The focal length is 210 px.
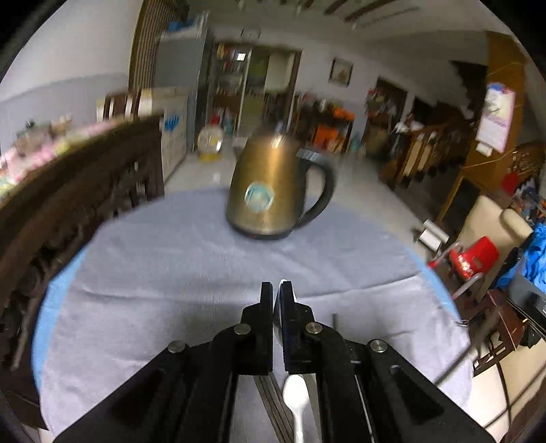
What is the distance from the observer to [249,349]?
0.217 feet

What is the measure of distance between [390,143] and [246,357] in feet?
10.612

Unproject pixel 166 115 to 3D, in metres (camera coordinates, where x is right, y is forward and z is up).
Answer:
(-0.911, 1.420, 1.024)

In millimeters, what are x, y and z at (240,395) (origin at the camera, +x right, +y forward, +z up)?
(-38, 195, -195)

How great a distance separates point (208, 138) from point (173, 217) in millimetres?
2122

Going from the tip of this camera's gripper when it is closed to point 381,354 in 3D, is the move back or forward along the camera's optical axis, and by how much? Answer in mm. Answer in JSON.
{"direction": "back", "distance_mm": 77}

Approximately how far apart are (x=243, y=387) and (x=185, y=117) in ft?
8.369

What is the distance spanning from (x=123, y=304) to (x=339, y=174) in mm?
2896

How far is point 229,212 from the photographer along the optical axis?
1.464ft

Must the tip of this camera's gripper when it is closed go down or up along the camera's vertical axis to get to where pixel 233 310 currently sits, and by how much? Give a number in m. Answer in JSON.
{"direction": "down", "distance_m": 0.079}

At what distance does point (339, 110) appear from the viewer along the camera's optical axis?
3251 mm

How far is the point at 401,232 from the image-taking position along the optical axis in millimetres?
1771

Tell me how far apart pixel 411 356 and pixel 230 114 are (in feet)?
14.520

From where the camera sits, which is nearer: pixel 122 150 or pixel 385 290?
pixel 385 290

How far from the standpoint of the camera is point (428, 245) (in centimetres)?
156.8

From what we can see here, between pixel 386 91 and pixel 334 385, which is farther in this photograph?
pixel 386 91

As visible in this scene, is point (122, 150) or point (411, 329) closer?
point (411, 329)

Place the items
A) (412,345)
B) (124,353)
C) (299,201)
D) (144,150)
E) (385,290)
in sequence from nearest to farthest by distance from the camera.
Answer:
(124,353)
(412,345)
(385,290)
(299,201)
(144,150)

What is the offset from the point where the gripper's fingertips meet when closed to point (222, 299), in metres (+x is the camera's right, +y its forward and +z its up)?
(-0.076, 0.174, -0.066)

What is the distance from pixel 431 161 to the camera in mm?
2461

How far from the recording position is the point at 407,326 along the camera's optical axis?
0.985 feet

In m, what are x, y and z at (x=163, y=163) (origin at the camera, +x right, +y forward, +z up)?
(-0.974, 1.616, 0.631)

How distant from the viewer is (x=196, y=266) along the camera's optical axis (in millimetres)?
344

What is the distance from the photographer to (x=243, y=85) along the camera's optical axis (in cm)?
351.1

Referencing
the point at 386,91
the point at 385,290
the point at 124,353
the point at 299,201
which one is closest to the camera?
the point at 124,353

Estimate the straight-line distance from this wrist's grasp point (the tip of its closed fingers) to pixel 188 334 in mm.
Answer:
193

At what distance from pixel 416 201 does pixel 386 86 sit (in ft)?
10.764
